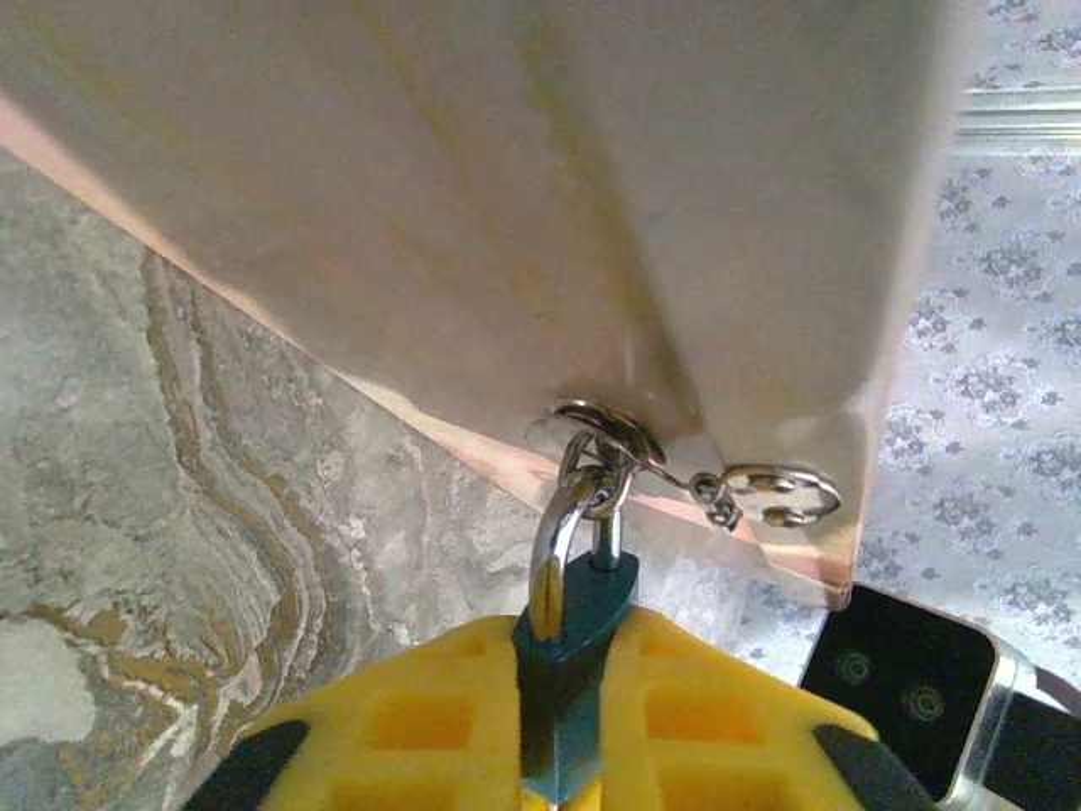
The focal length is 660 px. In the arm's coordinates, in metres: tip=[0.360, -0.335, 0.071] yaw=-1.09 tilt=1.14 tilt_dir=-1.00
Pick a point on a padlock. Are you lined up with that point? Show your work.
Padlock: at (580, 600)
Where the gripper would land if it went straight down: (287, 562)
Offset right in the picture: about 0.000 m
Offset up in the picture: about 0.009 m (measured parallel to the ground, though from here the point appears below the landing spot)
Picture right, in the arm's axes = (cos(yaw), sin(yaw)) = (cos(-1.09), sin(-1.09)) = (0.462, -0.887)
Picture up, in the arm's axes = (-sin(yaw), cos(yaw)) = (0.887, 0.462)
Move = offset right * picture right + offset up * picture up = 0.000 * (0.462, -0.887) + 0.009 * (0.887, 0.462) = (0.008, 0.004) m
Target = tip + move = (0.360, -0.335) + (0.008, 0.004) = (0.368, -0.331) m
Length of the move = sqrt(0.008^2 + 0.004^2) = 0.009 m
Lined up (within 0.02 m)? 0.009 < 0.02, so yes
